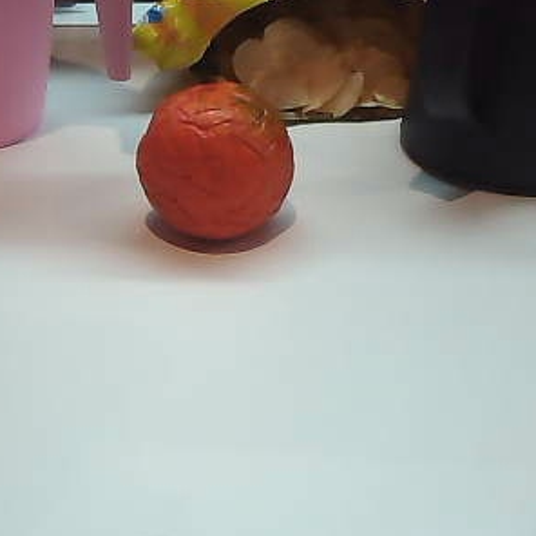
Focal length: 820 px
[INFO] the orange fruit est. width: 7.0 centimetres.
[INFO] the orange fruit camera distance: 36.2 centimetres.
